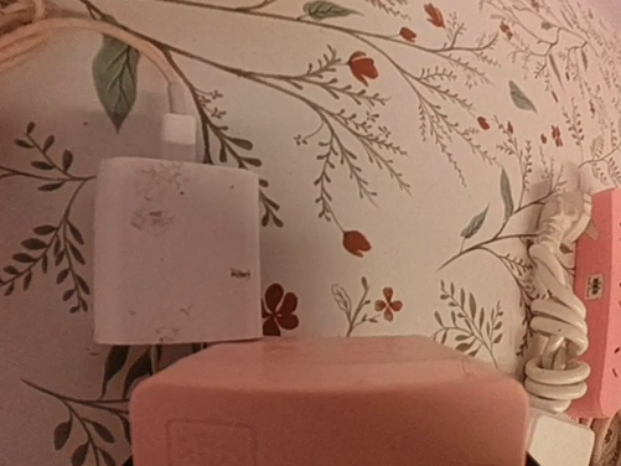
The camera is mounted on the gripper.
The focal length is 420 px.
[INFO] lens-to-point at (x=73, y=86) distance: 11 cm.
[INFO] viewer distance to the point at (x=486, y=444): 6 cm.
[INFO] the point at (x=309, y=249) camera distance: 14 cm.
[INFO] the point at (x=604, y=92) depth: 34 cm.
